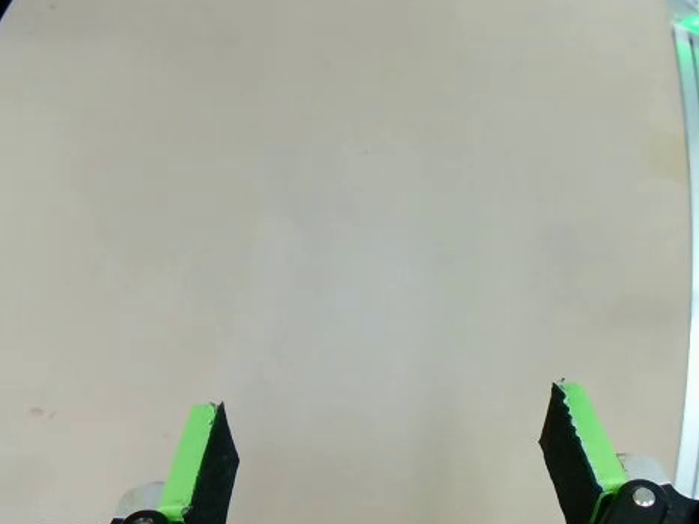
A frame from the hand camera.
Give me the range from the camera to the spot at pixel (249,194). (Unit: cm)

I'd estimate 36.4 cm.

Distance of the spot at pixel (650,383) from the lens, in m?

The camera is 0.337 m from the spot at pixel (650,383).

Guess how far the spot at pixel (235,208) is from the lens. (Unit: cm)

Close to 36.1 cm.

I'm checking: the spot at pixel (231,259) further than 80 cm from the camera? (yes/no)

no

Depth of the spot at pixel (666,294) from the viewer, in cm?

The depth is 35.6 cm.

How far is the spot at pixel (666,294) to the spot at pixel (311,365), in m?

The distance is about 0.261 m.

